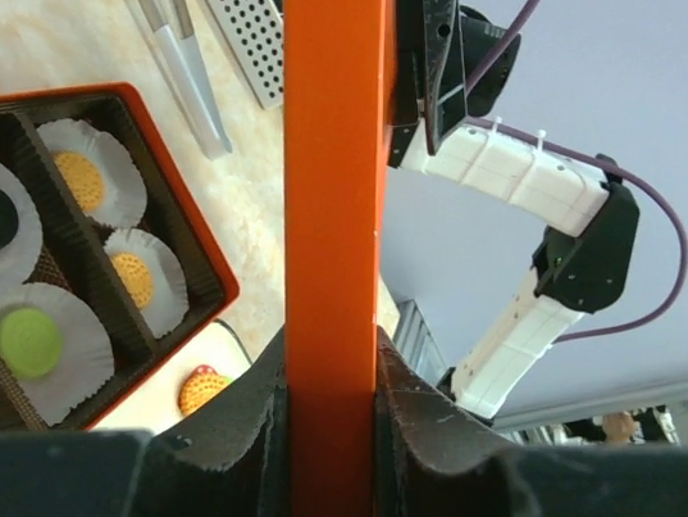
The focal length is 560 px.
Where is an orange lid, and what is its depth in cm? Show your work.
Location: (335, 150)
Opposite edges: (286, 265), (378, 265)
Size in pixels = 378 - 286 = 92 px
Physical size ~ 1.8 cm
Distance = focal length * physical size / size in pixels = 560 * 1.8 / 92 = 11.0 cm
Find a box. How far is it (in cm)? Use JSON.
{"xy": [209, 254], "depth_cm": 48.0}
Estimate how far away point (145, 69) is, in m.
0.56
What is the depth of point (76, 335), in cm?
38.2
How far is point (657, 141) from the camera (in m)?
0.80
